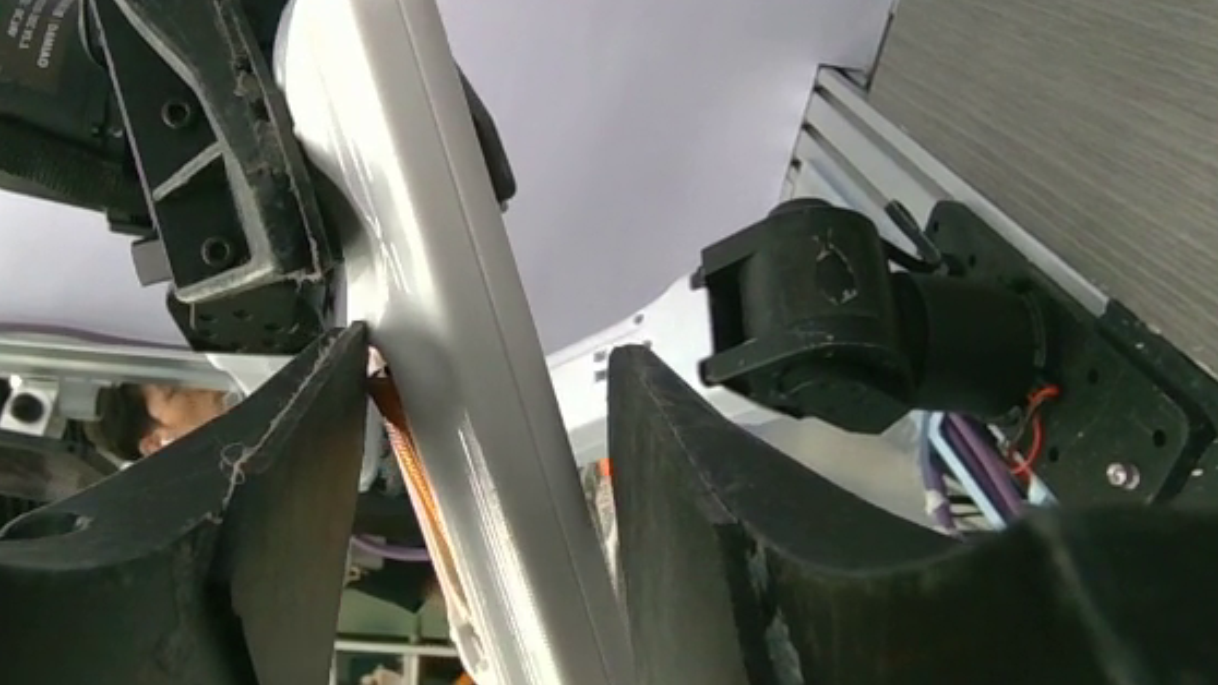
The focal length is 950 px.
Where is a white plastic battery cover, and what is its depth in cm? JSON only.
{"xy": [367, 75], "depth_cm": 12.3}
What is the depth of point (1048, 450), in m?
0.397
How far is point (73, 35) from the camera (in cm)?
26.8
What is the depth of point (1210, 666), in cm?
3.1
